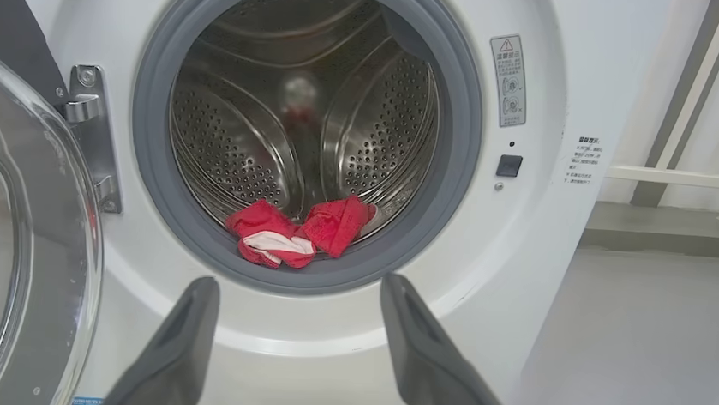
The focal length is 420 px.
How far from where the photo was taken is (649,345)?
968 mm

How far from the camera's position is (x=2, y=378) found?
0.809 ft

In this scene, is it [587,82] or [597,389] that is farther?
[597,389]

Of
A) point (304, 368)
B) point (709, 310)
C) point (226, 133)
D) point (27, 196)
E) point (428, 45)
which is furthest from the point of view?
point (709, 310)

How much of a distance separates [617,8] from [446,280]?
296 mm

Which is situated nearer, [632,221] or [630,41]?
[630,41]

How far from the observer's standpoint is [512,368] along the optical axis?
538mm

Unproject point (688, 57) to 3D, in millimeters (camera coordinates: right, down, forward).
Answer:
(1020, -452, 1427)

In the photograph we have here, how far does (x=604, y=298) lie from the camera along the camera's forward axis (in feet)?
3.711

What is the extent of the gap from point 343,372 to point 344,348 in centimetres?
3.4

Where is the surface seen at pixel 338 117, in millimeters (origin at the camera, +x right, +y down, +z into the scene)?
(-36, -147, 746)

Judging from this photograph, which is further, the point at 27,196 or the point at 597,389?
the point at 597,389

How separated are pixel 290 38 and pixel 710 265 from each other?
4.783ft

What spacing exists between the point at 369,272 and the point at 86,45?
35.1cm

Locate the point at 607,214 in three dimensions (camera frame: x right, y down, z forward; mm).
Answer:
(841, 46, 1544)

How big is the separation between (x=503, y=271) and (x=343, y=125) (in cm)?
39.4

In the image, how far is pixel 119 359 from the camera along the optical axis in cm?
44.2

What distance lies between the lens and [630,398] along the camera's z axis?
0.808m

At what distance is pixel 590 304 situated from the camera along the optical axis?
1.098m

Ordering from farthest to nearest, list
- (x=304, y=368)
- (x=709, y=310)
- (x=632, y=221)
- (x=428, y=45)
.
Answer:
1. (x=632, y=221)
2. (x=709, y=310)
3. (x=304, y=368)
4. (x=428, y=45)

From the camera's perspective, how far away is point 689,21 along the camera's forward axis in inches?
54.18

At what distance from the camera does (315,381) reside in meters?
0.499

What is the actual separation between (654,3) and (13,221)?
527 millimetres
